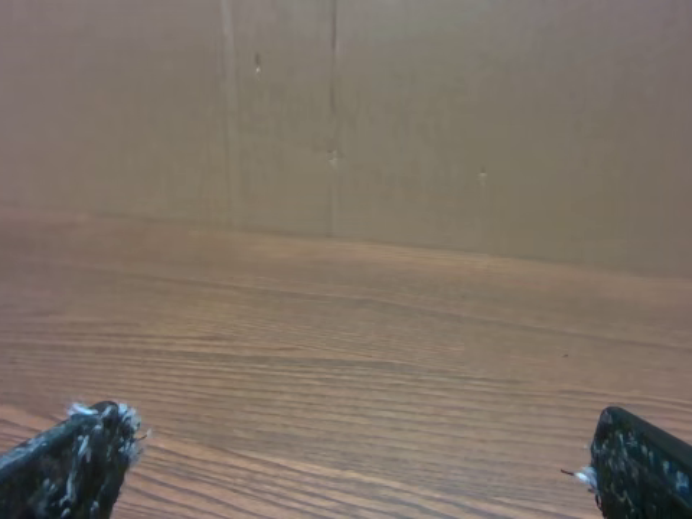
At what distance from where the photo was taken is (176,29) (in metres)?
0.595

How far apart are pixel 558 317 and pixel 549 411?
0.148 metres

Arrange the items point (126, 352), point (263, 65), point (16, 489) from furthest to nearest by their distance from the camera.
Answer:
point (263, 65)
point (126, 352)
point (16, 489)

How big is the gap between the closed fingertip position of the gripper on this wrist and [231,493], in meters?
0.236

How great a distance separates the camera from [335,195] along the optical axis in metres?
0.633

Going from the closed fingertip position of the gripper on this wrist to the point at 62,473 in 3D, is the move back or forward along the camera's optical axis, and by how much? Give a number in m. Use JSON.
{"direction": "back", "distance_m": 0.021}

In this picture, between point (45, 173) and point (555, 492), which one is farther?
point (45, 173)

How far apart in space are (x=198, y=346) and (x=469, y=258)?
13.88 inches

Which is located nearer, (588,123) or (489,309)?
(489,309)

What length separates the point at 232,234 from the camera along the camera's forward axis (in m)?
0.667

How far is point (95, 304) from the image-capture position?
1.617 feet

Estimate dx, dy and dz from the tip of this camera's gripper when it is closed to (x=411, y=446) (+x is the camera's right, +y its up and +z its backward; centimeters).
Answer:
(4.2, -9.5, -22.8)

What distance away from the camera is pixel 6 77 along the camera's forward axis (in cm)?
67.7

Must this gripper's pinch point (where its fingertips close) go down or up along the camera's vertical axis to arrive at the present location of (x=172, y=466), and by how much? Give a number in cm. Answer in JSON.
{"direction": "down", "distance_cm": 10.1}

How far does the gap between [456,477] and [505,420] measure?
0.070 m

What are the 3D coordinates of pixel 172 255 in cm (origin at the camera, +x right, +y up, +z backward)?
(-21.9, 0.5, -60.5)

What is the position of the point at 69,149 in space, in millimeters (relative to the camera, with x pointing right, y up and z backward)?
(-403, 162, -700)

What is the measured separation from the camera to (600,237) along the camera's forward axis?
57.5cm

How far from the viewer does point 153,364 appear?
40.7cm

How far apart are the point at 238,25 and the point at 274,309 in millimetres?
354

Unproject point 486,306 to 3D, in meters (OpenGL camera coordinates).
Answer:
(0.151, -0.050, -0.494)

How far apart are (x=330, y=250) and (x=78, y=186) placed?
0.409 m

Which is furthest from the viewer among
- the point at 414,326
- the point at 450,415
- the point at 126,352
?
the point at 414,326

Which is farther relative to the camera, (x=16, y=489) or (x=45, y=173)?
(x=45, y=173)

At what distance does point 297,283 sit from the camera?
538 mm

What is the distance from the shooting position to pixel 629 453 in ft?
0.261

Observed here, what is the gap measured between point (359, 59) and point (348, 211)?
0.628 ft
